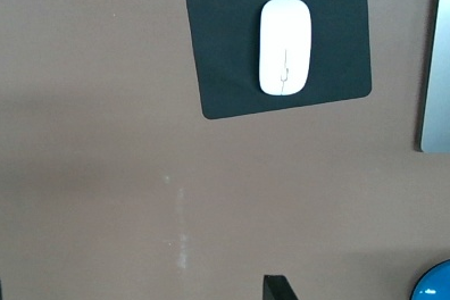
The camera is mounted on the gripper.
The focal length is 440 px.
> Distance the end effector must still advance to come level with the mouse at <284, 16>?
350 mm more.
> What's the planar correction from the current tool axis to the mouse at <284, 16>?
Move 148 mm to the right and 148 mm up.
